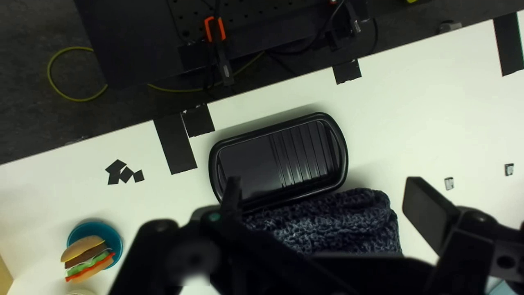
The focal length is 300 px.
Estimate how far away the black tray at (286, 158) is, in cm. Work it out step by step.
Actual size ~ 26.3 cm
Opposite edges: (211, 184), (345, 145)
Size in pixels = sqrt((345 - 211)**2 + (184 - 145)**2) = 140 px
Depth = focal length * actual size / size in pixels = 300 * 26.3 / 140 = 56.4 cm
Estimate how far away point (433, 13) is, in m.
1.344
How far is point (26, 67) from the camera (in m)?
1.263
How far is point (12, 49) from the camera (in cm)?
124.4
